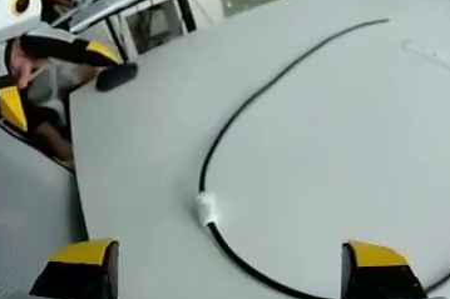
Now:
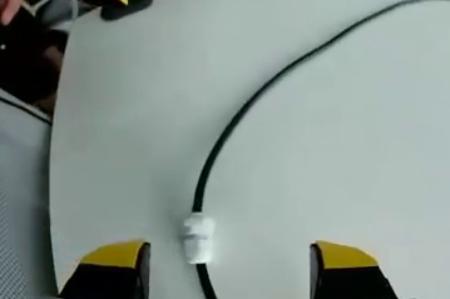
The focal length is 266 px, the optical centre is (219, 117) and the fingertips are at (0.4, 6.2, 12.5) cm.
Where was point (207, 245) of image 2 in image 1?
[212, 210]
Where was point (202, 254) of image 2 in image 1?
[210, 216]
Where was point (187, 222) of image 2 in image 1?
[197, 198]
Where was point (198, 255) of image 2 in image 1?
[208, 218]
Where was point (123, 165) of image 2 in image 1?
[141, 181]
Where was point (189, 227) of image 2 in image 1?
[199, 200]
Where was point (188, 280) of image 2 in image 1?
[204, 237]
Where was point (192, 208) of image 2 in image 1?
[198, 190]
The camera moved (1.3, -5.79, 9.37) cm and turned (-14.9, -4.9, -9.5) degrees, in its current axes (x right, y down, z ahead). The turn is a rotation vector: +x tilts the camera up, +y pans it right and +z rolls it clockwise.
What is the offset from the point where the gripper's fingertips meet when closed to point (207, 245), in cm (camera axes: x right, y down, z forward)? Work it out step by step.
Same point in image 1: (212, 210)
Lens distortion: significant, but it mostly cancels in the depth
Without the rotation = (212, 210) rotated by (14.9, 4.9, 9.5) degrees = (226, 137)
Shift in y = 137 - 245 = -108 px
Pixels from centre = 137 - 117 = 20 px
Depth = (focal length * move down - pixels from centre * move ahead) / shift = (266 * (-5.79) - 20 * 9.37) / (-108) = (-1540.14 - 187.4) / (-108) = -1727.54 / (-108) = 16.0 cm
Right of the camera ~ -0.8 cm
Down from the camera ~ 8.4 cm
From the fingertips = (right, down, depth) - fingertips = (-0.8, 8.4, 16.0) - (0.4, 6.2, 12.5) = (-1.2, 2.2, 3.5) cm
Between the fingers? no
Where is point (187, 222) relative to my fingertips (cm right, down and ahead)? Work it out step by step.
Same point in image 1: (197, 198)
Lens distortion: small
Without the rotation = (197, 198) rotated by (14.9, 4.9, 9.5) degrees = (213, 124)
Shift in y = 124 - 222 = -98 px
Pixels from centre = 124 - 117 = 7 px
Depth = (focal length * move down - pixels from centre * move ahead) / shift = (266 * (-5.79) - 7 * 9.37) / (-98) = (-1540.14 - 65.59) / (-98) = -1605.73 / (-98) = 16.4 cm
Right of the camera ~ -2.1 cm
Down from the camera ~ 6.9 cm
From the fingertips = (right, down, depth) - fingertips = (-2.1, 6.9, 16.4) - (0.4, 6.2, 12.5) = (-2.5, 0.7, 3.9) cm
Between the fingers? no
